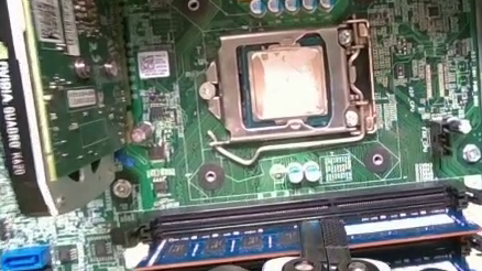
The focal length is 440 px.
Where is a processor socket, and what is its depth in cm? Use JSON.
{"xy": [293, 83], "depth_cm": 18.7}
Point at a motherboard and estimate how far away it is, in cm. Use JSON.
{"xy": [237, 21], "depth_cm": 18.8}
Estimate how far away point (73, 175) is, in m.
0.139
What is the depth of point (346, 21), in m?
0.188
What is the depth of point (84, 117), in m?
0.140
